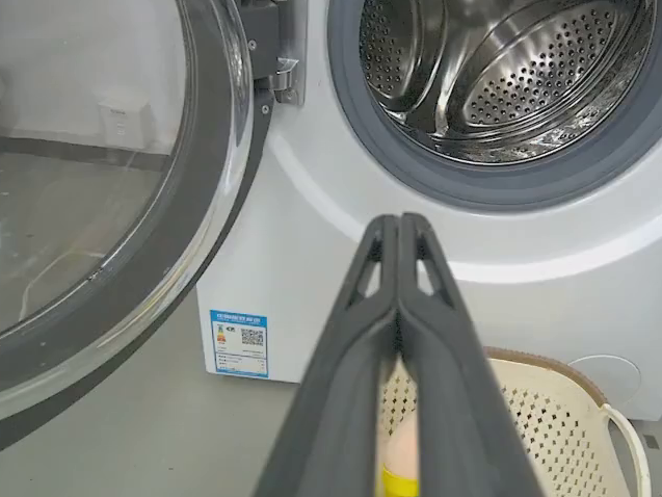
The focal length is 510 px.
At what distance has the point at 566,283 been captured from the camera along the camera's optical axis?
52.9 cm

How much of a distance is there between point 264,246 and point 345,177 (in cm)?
11.9

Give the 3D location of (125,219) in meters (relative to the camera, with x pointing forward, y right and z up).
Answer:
(0.377, -0.142, 0.021)

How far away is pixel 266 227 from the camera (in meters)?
0.551

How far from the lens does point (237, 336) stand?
0.656 metres

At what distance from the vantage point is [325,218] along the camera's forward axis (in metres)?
0.534

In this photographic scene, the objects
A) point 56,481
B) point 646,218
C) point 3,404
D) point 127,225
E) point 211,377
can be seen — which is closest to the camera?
point 3,404

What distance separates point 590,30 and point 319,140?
1.541 feet

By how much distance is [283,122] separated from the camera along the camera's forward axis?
49.9 centimetres

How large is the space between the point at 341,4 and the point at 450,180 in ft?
0.662

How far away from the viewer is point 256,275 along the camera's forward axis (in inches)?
23.38

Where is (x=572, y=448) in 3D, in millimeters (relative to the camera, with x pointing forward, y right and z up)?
(565, 274, -231)

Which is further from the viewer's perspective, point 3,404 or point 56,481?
point 56,481

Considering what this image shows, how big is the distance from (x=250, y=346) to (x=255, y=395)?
0.091 m

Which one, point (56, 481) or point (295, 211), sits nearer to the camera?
point (295, 211)

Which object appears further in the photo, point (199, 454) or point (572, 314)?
point (199, 454)

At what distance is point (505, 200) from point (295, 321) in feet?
0.933

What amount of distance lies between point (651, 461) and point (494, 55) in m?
0.626

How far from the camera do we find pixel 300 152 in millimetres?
515

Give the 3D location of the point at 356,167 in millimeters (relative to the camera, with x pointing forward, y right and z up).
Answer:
(516, 26, 82)

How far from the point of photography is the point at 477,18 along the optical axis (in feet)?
2.422

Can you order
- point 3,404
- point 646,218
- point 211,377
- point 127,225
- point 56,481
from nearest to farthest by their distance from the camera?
1. point 3,404
2. point 127,225
3. point 646,218
4. point 56,481
5. point 211,377

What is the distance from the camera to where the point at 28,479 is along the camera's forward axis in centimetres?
63.1
